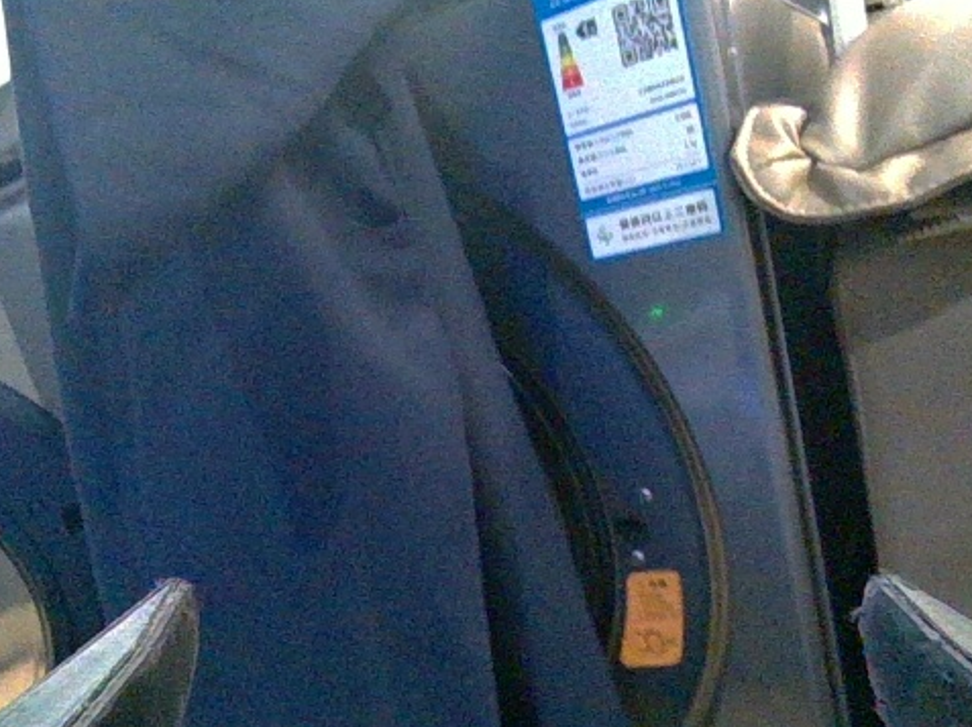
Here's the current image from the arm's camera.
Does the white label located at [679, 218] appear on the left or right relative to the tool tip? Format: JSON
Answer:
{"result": "right"}
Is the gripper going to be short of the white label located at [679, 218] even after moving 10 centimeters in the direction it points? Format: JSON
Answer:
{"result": true}
